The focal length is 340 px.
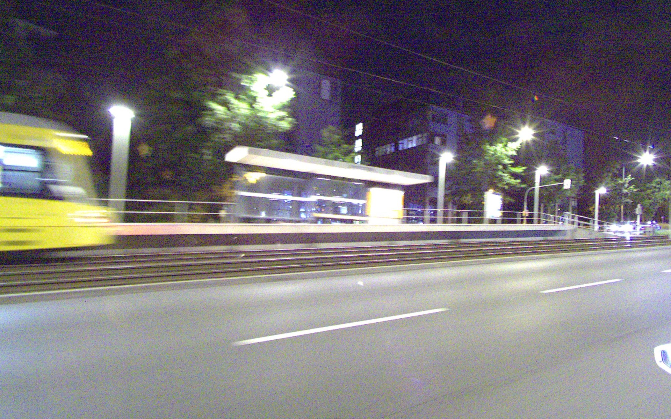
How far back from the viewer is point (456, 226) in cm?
1993

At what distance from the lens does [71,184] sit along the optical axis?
915 centimetres

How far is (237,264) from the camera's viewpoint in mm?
9378

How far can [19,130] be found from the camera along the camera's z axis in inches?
333

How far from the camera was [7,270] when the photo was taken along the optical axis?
805cm

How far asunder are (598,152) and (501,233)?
4916 cm

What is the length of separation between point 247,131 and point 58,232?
15.4 meters

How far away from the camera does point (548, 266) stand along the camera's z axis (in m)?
9.54

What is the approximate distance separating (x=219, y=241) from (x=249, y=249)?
162 cm

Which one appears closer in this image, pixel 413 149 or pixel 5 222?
pixel 5 222

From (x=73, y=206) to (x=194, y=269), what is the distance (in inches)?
167

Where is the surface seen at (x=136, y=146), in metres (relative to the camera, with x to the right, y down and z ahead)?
(-16.54, -5.21, 28.26)

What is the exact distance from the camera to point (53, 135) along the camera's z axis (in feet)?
29.0

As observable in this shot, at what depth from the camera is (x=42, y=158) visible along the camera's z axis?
10337mm

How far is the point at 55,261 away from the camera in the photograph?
30.0 feet

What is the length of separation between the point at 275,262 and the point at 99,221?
16.2 ft

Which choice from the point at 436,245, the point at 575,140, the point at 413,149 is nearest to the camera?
the point at 436,245

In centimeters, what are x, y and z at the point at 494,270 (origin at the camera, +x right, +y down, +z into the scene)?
(392, 140, 863)

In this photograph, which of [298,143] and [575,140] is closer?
[298,143]

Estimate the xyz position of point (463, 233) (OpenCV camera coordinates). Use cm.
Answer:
(778, 126, 2135)

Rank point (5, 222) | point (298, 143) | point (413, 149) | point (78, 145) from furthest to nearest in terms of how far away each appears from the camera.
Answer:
point (413, 149) > point (298, 143) > point (78, 145) > point (5, 222)

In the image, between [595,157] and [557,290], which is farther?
[595,157]

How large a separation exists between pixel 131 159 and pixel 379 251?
83.3 feet
